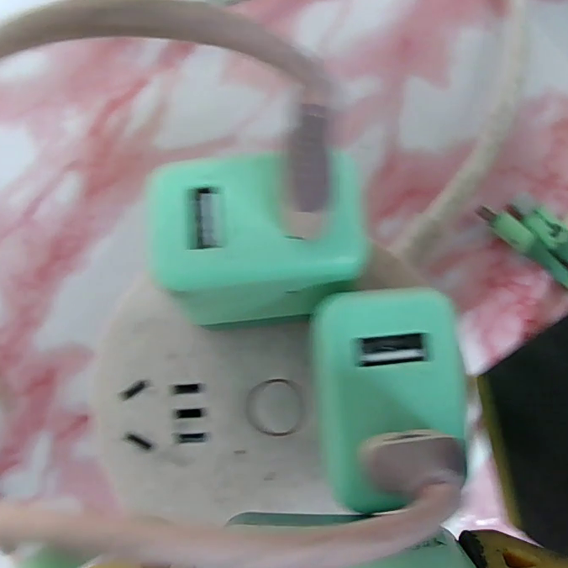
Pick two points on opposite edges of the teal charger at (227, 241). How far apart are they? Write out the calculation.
Real span ≈ 4.0 cm
Opposite edges: (148, 250), (365, 228)
Span in pixels = √((365 − 148)² + (250 − 228)²) = 218 px
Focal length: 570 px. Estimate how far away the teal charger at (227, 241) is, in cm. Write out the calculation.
Distance = focal length × real span / span in pixels = 570 × 4.0 / 218 = 10.5 cm
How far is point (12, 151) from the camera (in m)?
0.179
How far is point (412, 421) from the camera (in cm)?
9.5
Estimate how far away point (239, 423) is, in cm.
11.9
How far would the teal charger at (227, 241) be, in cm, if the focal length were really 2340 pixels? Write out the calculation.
Distance = focal length × real span / span in pixels = 2340 × 4.0 / 218 = 42.9 cm
